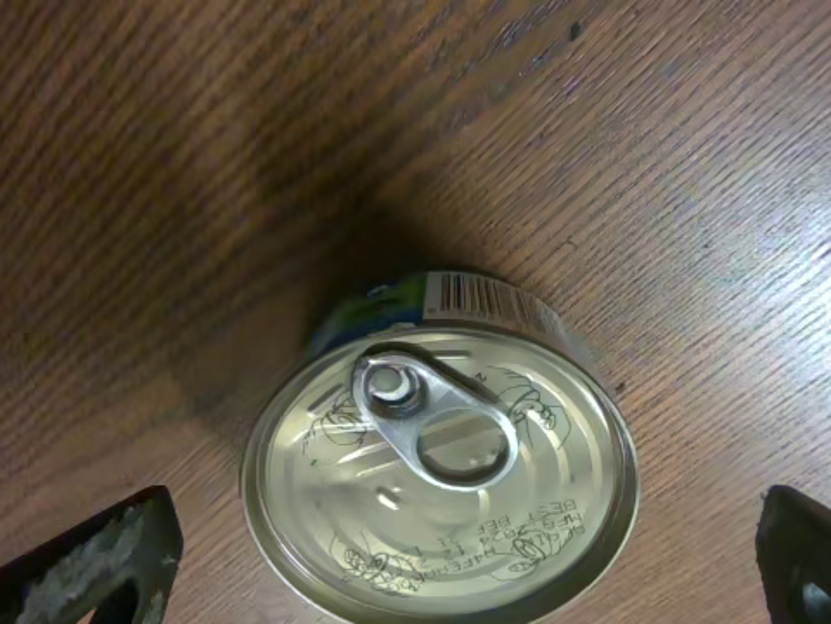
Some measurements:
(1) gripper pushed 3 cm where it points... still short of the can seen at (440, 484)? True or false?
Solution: False.
